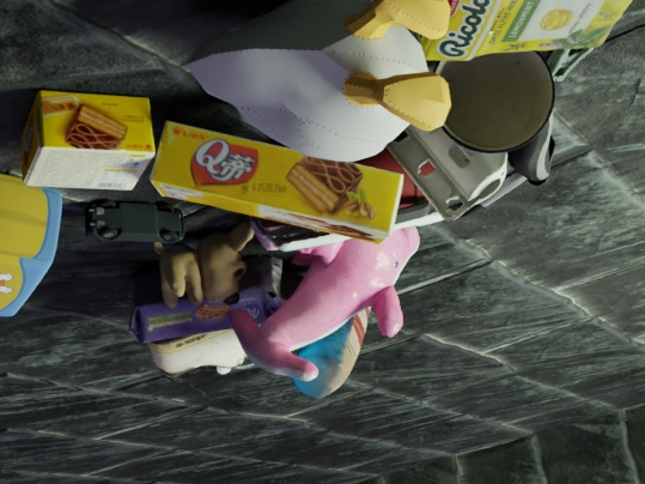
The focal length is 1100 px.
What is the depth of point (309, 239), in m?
1.206
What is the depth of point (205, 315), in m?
1.385
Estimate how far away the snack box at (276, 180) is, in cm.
106.8
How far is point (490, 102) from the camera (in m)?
1.010
